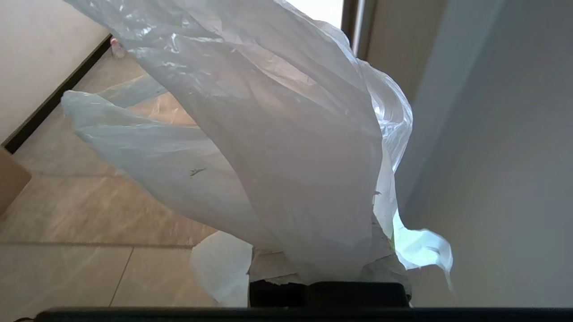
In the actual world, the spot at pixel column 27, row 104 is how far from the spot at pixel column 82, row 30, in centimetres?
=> approx. 50.6 centimetres
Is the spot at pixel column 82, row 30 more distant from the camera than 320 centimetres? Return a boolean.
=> false
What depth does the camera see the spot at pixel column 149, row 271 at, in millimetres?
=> approx. 748 millimetres
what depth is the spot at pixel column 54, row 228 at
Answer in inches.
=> approx. 33.2 inches
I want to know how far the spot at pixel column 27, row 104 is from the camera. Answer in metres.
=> approx. 1.134 metres
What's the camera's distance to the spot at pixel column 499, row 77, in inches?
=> approx. 11.9 inches
